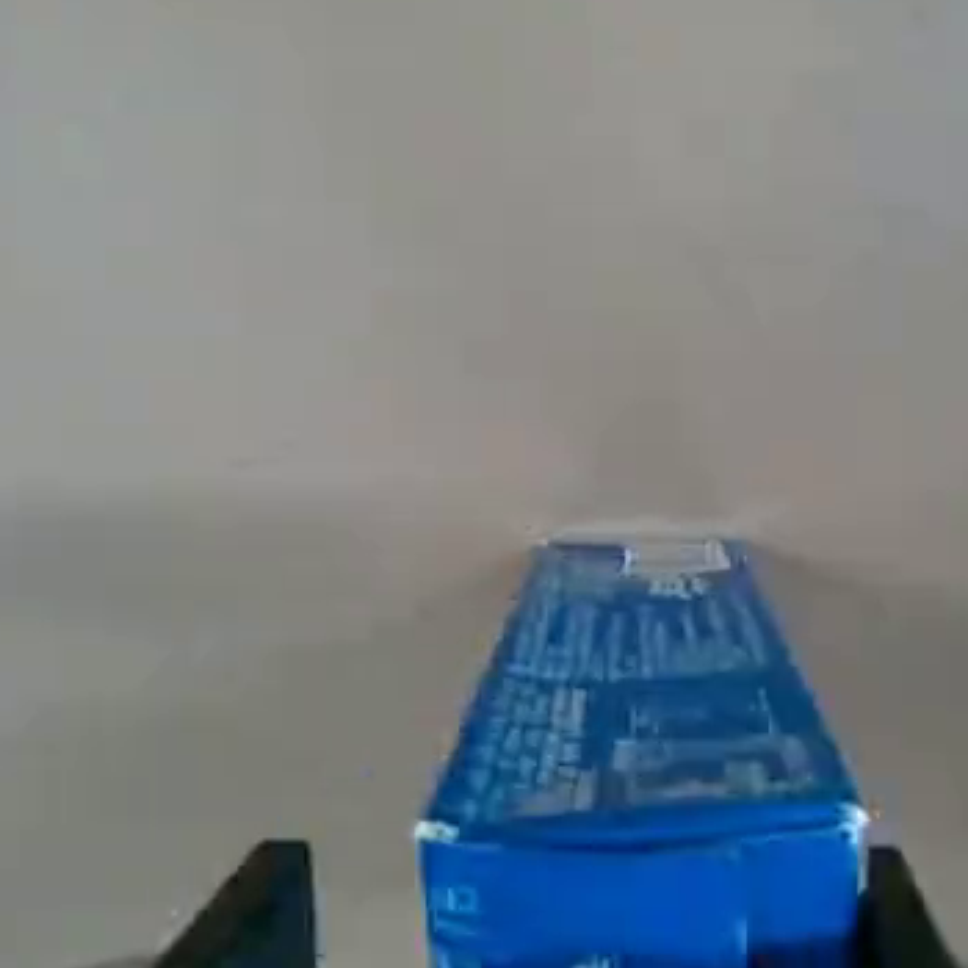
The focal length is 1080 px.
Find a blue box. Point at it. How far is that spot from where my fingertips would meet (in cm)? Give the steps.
Where the fingertips would meet: at (584, 875), depth ≈ 15.6 cm
Blue box: at (640, 836), depth ≈ 12.0 cm
Forward = object depth - fingertip depth = 12.0 - 15.6 = -3.6 cm
Right of the fingertips ≈ 0.8 cm
Down from the fingertips ≈ -1.6 cm
Straight-line distance = √(forward² + right² + down²) = √((-3.6)² + 0.8² + (-1.6)²) = 4.0 cm
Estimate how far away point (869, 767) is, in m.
0.301
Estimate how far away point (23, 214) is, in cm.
27.1
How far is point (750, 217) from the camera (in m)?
0.275
